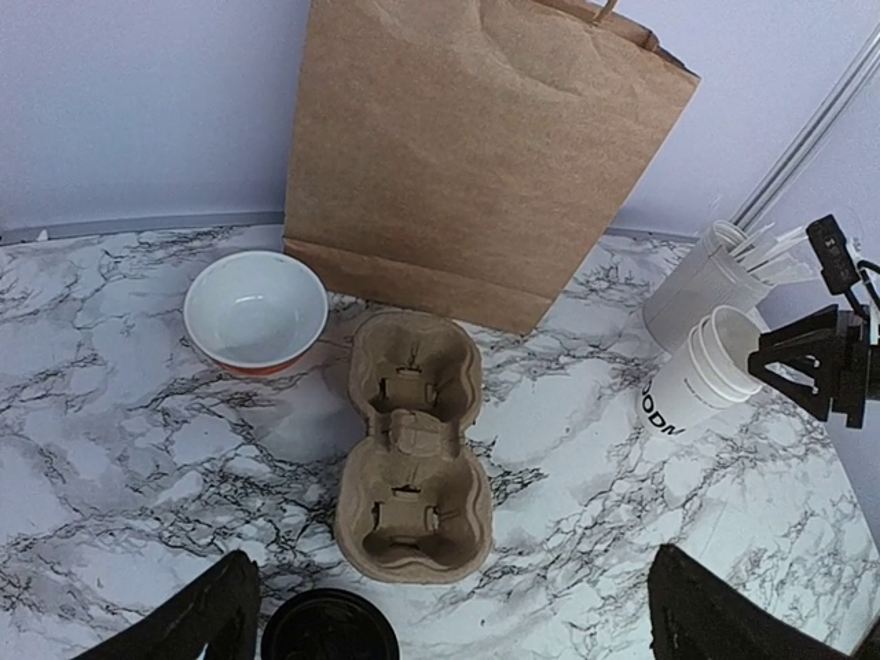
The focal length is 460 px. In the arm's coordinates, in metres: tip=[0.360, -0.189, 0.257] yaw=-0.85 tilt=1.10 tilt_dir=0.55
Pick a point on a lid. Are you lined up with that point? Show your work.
Lid: pixel (325, 624)
Spot straight below the gripper: (350, 614)
Error right in the image ≈ -0.016 m
Error up in the image ≈ -0.009 m
Image right, in the arm's axes = (cos(yaw), sin(yaw)) = (cos(-0.85), sin(-0.85)) = (0.660, -0.751)
Image up, in the arm's axes = (-sin(yaw), cos(yaw)) = (0.751, 0.660)
Move = error right * image right + error up * image up = -0.016 * (0.660, -0.751) + (-0.009) * (0.751, 0.660) = (-0.017, 0.006) m
New position = tip + move = (0.360, -0.189) + (-0.017, 0.006) = (0.343, -0.183) m
Length of the move = sqrt((-0.017)^2 + 0.006^2) = 0.018 m
Lined up (within 0.02 m)? 0.018 < 0.02, so yes
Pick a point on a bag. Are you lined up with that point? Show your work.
Bag: pixel (475, 136)
Spot straight below the gripper: (350, 614)
Error right in the image ≈ 0.034 m
Error up in the image ≈ 0.275 m
Image right, in the arm's axes = (cos(yaw), sin(yaw)) = (cos(-0.85), sin(-0.85)) = (0.660, -0.751)
Image up, in the arm's axes = (-sin(yaw), cos(yaw)) = (0.751, 0.660)
Move = error right * image right + error up * image up = 0.034 * (0.660, -0.751) + 0.275 * (0.751, 0.660) = (0.229, 0.156) m
New position = tip + move = (0.360, -0.189) + (0.229, 0.156) = (0.589, -0.033) m
Length of the move = sqrt(0.229^2 + 0.156^2) = 0.277 m
Lined up (within 0.02 m)? 0.277 >= 0.02, so no
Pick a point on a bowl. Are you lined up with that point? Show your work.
Bowl: pixel (255, 308)
Spot straight below the gripper: (350, 614)
Error right in the image ≈ -0.106 m
Error up in the image ≈ 0.237 m
Image right, in the arm's axes = (cos(yaw), sin(yaw)) = (cos(-0.85), sin(-0.85)) = (0.660, -0.751)
Image up, in the arm's axes = (-sin(yaw), cos(yaw)) = (0.751, 0.660)
Move = error right * image right + error up * image up = -0.106 * (0.660, -0.751) + 0.237 * (0.751, 0.660) = (0.108, 0.236) m
New position = tip + move = (0.360, -0.189) + (0.108, 0.236) = (0.468, 0.047) m
Length of the move = sqrt(0.108^2 + 0.236^2) = 0.260 m
Lined up (within 0.02 m)? 0.260 >= 0.02, so no
